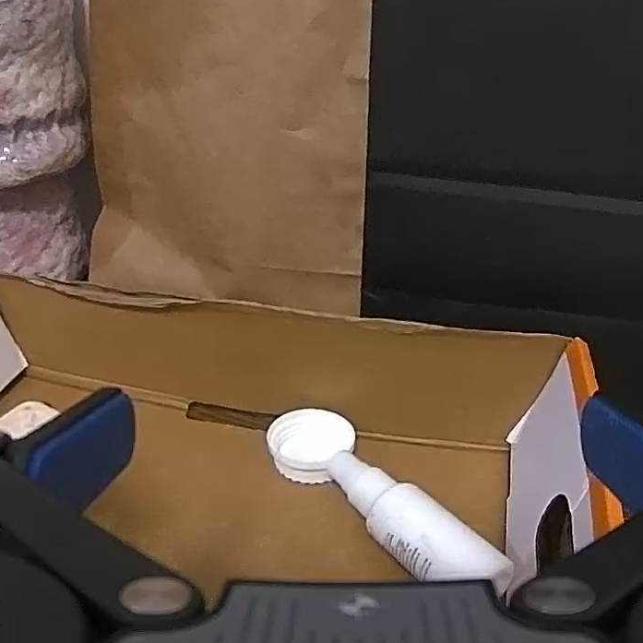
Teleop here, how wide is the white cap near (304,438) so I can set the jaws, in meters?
0.042 meters or so.
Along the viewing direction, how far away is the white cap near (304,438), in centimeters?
About 32.3 centimeters from the camera.
